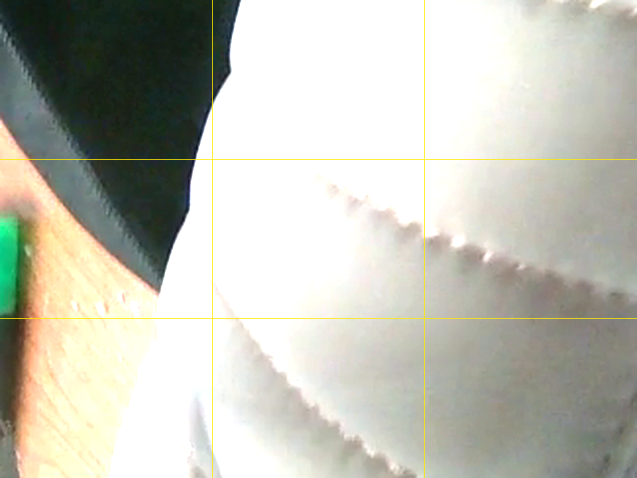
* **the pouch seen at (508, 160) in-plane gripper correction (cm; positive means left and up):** -1.8, +4.6
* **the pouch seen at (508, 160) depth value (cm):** 6.7
